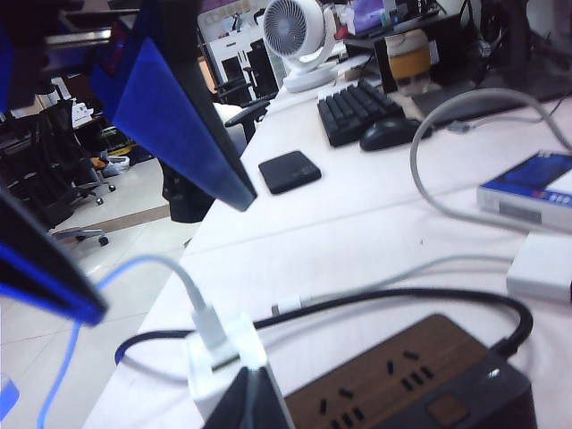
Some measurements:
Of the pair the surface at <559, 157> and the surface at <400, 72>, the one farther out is the surface at <400, 72>.
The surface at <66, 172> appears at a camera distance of 138.4 inches.
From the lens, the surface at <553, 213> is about 12.9 inches away.
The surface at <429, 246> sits 14.6 inches from the camera.
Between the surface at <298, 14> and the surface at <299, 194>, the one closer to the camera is the surface at <299, 194>.
